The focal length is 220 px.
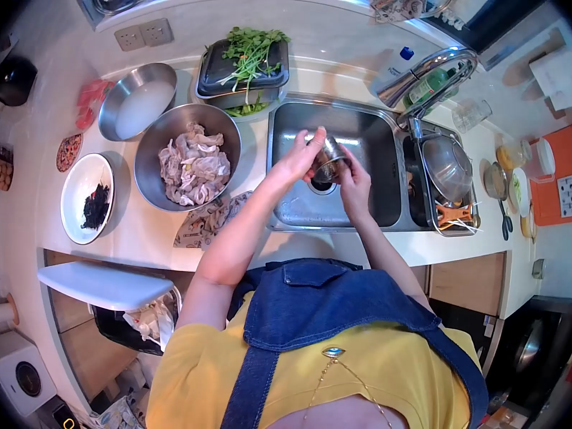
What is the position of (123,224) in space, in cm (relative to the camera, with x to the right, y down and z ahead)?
(-41.6, 2.5, 44.9)

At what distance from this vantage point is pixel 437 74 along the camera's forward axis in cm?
42.7

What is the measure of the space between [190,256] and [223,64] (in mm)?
454

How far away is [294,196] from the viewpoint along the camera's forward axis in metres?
0.74

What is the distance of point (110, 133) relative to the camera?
39.5 centimetres

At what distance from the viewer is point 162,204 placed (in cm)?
41.9

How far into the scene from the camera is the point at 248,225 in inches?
12.64

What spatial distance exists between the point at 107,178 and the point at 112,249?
19.4 cm

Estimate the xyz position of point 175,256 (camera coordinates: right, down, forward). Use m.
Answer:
(-0.258, 0.098, 0.461)

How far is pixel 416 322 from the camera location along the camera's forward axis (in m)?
0.20

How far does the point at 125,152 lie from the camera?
0.47 meters

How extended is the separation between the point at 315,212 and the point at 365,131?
345 millimetres

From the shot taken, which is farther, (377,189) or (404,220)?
(377,189)

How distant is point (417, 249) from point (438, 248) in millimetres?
87

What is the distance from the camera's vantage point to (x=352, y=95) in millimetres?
571

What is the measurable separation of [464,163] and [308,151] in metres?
0.59

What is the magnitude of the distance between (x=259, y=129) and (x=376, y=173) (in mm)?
439

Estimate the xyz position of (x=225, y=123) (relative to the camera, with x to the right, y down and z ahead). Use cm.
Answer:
(-14.2, -21.2, 46.8)

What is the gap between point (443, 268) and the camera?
43.81 inches
